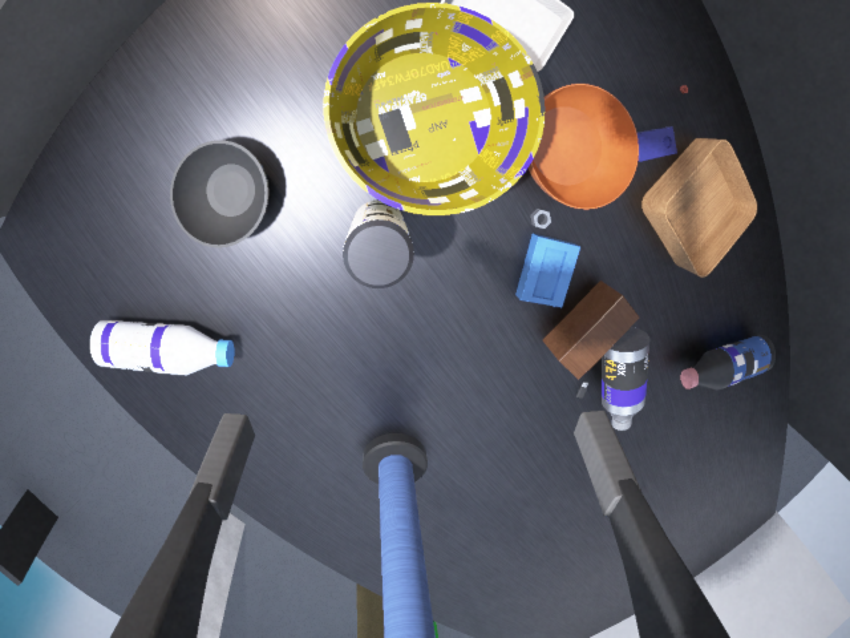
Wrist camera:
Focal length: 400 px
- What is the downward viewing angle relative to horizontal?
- roughly 66 degrees
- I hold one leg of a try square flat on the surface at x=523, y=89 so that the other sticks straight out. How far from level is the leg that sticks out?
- roughly 5 degrees
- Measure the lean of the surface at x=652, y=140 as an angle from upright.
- roughly 90 degrees
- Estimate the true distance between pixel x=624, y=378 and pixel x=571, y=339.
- roughly 3.8 inches
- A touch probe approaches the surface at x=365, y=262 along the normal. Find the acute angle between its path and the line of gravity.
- roughly 0 degrees
